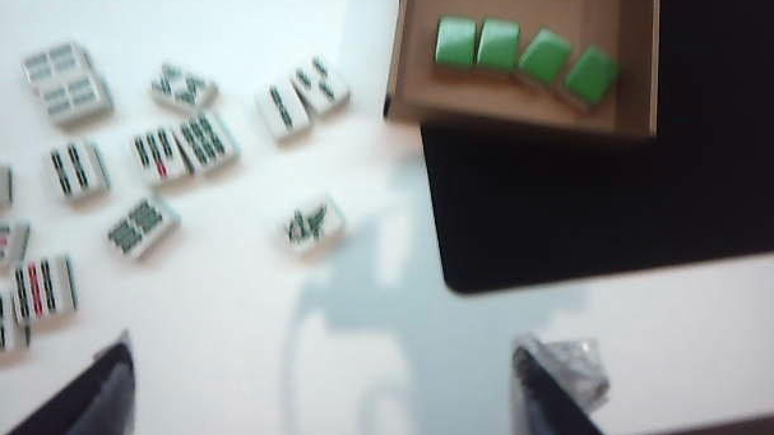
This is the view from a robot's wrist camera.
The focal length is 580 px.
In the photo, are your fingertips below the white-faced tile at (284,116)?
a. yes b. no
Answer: a.
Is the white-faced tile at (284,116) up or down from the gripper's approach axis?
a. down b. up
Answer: a.
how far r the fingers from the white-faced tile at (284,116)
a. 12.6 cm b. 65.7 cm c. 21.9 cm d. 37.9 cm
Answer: d.
